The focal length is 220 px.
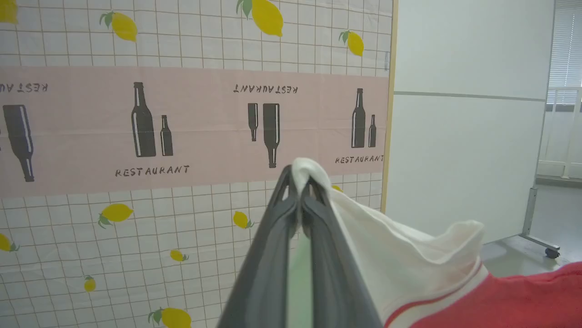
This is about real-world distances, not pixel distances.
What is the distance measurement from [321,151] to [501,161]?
1.131m

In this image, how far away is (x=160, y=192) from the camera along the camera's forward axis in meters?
0.587

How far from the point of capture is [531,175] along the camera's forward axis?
48.72 inches

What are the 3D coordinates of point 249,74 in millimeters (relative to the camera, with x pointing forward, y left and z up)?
(595, 109, 218)

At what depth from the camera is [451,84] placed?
98.2 cm

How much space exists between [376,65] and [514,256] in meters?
1.436

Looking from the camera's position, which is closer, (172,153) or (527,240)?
(172,153)

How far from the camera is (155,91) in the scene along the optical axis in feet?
1.782

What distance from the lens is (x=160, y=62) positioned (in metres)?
0.534

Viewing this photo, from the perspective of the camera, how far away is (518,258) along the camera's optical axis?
3.909ft

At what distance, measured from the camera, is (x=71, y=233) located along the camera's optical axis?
0.547 meters

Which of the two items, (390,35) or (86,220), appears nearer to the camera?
(86,220)

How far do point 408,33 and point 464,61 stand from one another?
1.084 ft

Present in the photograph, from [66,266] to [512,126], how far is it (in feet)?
6.288

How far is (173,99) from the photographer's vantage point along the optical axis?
55.7 cm

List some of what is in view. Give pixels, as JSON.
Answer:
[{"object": "white sleeve", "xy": [400, 255]}]

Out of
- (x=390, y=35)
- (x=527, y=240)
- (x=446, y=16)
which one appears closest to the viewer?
(x=390, y=35)

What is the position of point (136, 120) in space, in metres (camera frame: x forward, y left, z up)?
(0.543, 0.381, 0.089)
